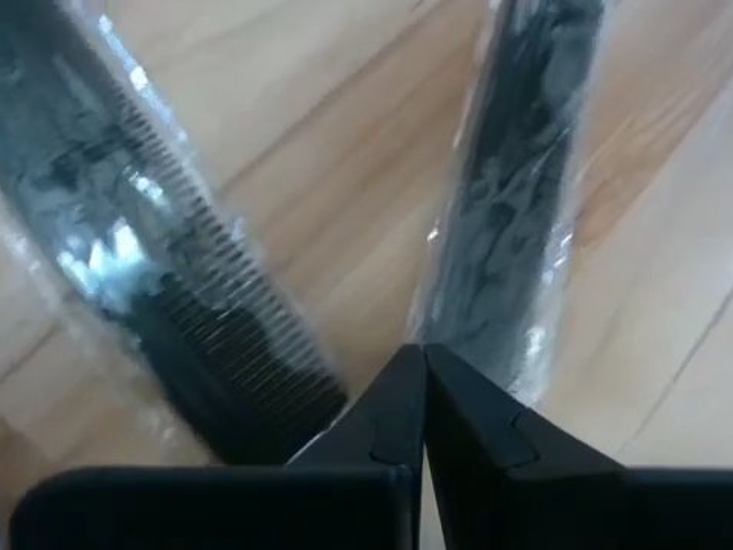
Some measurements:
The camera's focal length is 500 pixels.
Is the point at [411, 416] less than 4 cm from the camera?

no

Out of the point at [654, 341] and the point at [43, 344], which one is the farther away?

point at [654, 341]

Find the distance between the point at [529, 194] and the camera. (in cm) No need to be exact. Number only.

13

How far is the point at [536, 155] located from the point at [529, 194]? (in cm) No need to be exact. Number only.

1

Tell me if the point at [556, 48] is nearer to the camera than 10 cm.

no

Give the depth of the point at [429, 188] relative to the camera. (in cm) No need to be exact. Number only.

12

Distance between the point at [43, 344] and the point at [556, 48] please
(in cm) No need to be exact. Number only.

15

